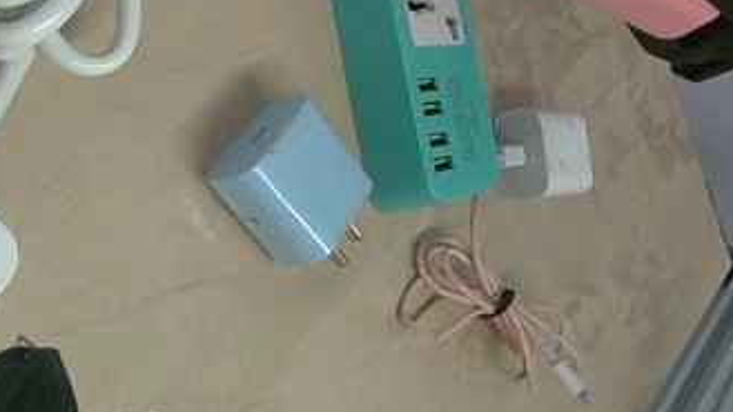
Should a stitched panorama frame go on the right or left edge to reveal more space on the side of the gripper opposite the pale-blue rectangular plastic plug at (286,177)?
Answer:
right
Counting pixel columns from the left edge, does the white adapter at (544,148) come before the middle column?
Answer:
no
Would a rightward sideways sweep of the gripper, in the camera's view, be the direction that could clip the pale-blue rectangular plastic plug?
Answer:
no
